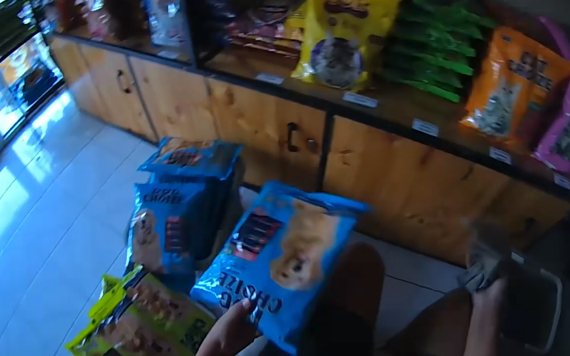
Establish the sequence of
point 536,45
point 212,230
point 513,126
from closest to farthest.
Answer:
point 536,45 < point 513,126 < point 212,230

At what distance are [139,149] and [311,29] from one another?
3.367 feet

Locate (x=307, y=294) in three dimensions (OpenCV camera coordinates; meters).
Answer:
(0.032, 0.171, 0.427)

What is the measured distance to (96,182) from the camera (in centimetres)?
123.3

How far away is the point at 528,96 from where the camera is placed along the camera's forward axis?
1.594 ft

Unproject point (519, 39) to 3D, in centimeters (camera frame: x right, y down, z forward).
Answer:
(48.9, -27.4, 45.3)

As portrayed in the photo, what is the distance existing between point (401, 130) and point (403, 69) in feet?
0.562

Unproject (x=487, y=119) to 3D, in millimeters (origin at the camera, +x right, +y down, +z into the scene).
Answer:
(449, -119, 567)

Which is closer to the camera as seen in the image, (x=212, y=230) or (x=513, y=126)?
(x=513, y=126)

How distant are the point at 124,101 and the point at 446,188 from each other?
4.215ft

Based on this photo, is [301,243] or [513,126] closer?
[301,243]

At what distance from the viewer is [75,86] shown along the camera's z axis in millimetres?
1428

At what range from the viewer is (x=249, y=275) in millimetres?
462

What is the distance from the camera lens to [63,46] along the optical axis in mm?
1118

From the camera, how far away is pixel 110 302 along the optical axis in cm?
59.8

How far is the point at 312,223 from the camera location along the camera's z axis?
0.530 metres

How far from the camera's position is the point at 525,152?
23.33 inches

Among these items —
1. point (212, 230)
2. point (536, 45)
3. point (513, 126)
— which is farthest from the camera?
point (212, 230)

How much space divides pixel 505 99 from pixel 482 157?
0.476ft

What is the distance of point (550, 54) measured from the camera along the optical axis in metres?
0.422

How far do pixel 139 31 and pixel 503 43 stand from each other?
3.441 ft

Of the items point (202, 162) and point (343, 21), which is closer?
point (343, 21)

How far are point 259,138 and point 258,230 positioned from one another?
485 millimetres
